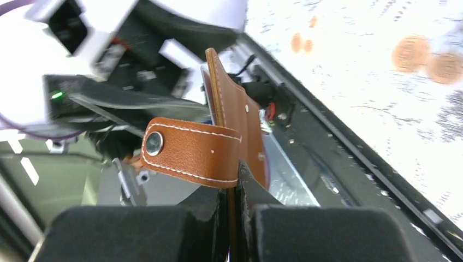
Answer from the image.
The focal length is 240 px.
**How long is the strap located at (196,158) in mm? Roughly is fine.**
39

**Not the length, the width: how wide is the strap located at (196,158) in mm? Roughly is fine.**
21

